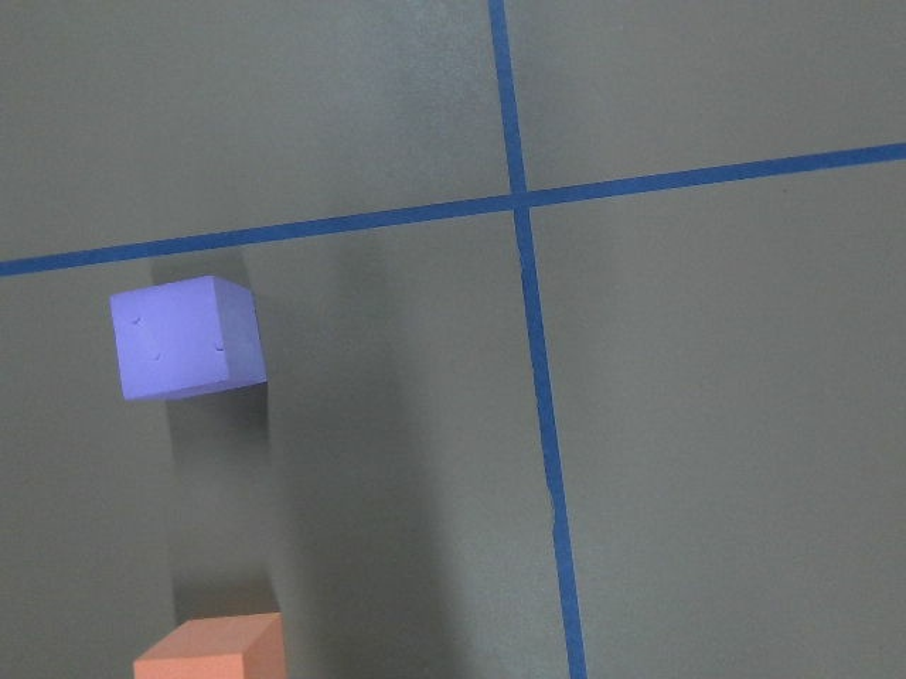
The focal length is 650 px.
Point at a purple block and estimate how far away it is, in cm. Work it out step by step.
Location: (187, 333)
Edges: (118, 350), (256, 326)
Apparent span = sqrt((256 - 118)^2 + (350 - 326)^2) = 140 px
True span ≈ 7.9 cm
Distance = focal length * true span / apparent span = 650 * 7.9 / 140 = 36.7 cm
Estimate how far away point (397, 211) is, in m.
0.423
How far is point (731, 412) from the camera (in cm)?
40.2
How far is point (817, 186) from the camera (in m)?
0.408
